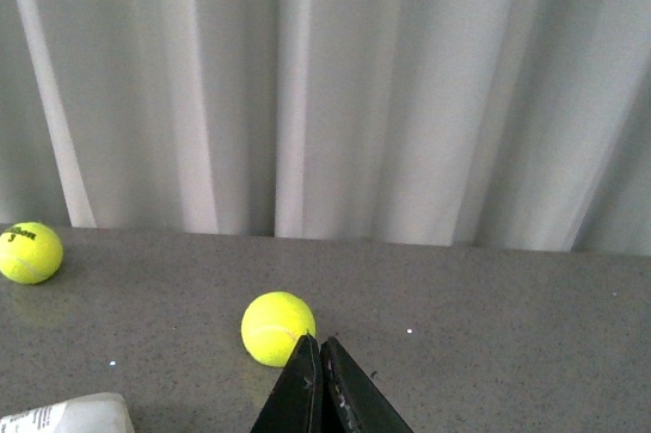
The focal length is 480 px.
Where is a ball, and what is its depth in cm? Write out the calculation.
Location: (28, 252)
Edges: (28, 222), (28, 283)
Apparent size = 283 - 222 = 61 px
Physical size ≈ 6.7 cm
Depth = focal length × physical size / apparent size = 480 × 6.7 / 61 = 52.7 cm
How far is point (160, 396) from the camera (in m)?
0.410
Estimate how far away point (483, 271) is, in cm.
57.5
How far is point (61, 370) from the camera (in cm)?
43.4
